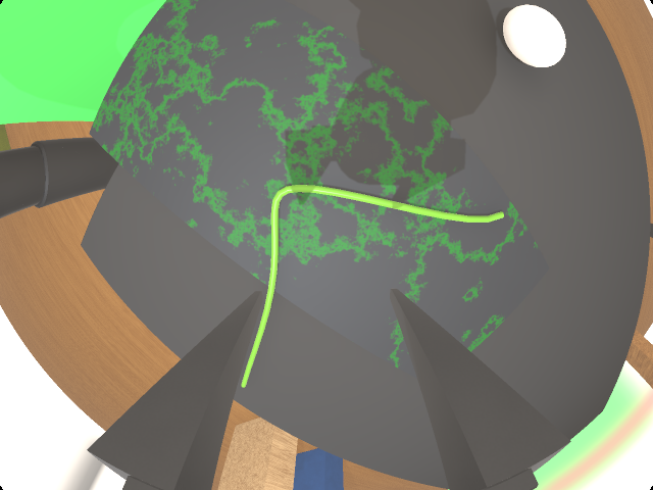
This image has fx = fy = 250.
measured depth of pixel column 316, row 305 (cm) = 22.6
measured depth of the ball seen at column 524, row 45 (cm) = 11.1
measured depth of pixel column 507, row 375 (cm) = 27.5
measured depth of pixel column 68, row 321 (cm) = 116.3
